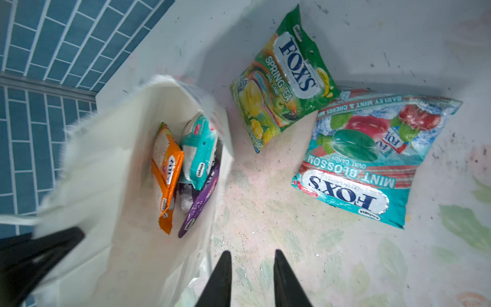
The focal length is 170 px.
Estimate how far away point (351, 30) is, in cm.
23.2
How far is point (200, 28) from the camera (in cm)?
37.9
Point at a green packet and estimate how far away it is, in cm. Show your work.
Location: (285, 85)
Edges: (238, 106), (318, 50)
Size in pixels = sqrt((318 - 238)^2 + (106 - 50)^2) = 98 px
Real size ≈ 13.5 cm
Distance from the camera = focal length * real size / size in pixels = 170 * 13.5 / 98 = 23.4 cm
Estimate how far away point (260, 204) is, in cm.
31.4
